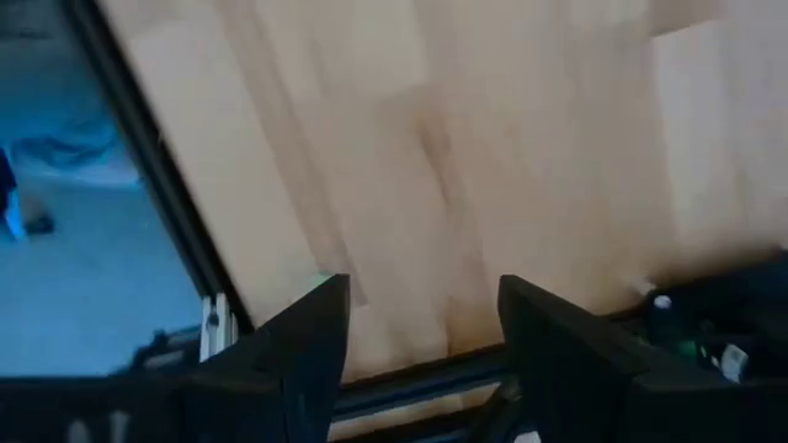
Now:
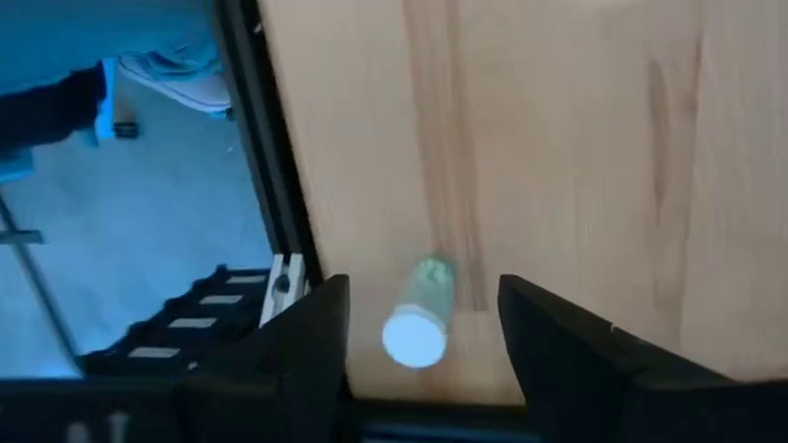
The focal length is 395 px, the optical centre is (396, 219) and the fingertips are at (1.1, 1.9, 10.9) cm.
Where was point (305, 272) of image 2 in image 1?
[230, 306]
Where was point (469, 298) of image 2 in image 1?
[354, 296]
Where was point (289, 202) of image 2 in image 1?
[205, 253]
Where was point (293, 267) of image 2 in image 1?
[219, 304]
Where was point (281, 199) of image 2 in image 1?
[198, 252]
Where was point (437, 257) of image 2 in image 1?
[321, 273]
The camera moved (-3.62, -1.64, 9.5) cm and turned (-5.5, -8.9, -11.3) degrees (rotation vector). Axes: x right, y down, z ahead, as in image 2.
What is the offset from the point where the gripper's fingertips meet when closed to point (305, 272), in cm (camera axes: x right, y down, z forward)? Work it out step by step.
In image 1: (230, 306)
Lens distortion: small
Corrected for the turn = (230, 306) rotated by (5.5, 8.9, 11.3) degrees = (290, 238)
Parallax in y = 238 - 272 = -34 px
Pixels from centre = 238 - 219 = 19 px
Depth = (focal length * move down - pixels from centre * move ahead) / parallax = (395 * (-1.64) - 19 * 9.5) / (-34) = (-647.8 - 180.5) / (-34) = -828.3 / (-34) = 24.4 cm
Right of the camera = (x - centre x) * depth / focal length = (305 - 396) * 24.4 / 395 = -5.6 cm
Down from the camera = (y - centre y) * depth / focal length = (272 - 219) * 24.4 / 395 = 3.3 cm
Offset = (right, down, depth) - fingertips = (-5.6, 3.3, 24.4) - (1.1, 1.9, 10.9) = (-6.7, 1.4, 13.5) cm
Is that point where the fingertips would close? no
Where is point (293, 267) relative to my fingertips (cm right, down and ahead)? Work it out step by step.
In image 1: (219, 304)
Lens distortion: small
Corrected for the turn = (219, 304) rotated by (5.5, 8.9, 11.3) degrees = (281, 234)
Parallax in y = 234 - 267 = -33 px
Pixels from centre = 234 - 219 = 15 px
Depth = (focal length * move down - pixels from centre * move ahead) / parallax = (395 * (-1.64) - 15 * 9.5) / (-33) = (-647.8 - 142.5) / (-33) = -790.3 / (-33) = 23.9 cm
Right of the camera = (x - centre x) * depth / focal length = (293 - 396) * 23.9 / 395 = -6.2 cm
Down from the camera = (y - centre y) * depth / focal length = (267 - 219) * 23.9 / 395 = 2.9 cm
Offset = (right, down, depth) - fingertips = (-6.2, 2.9, 23.9) - (1.1, 1.9, 10.9) = (-7.3, 1.0, 13.0) cm
Is that point where the fingertips would close? no
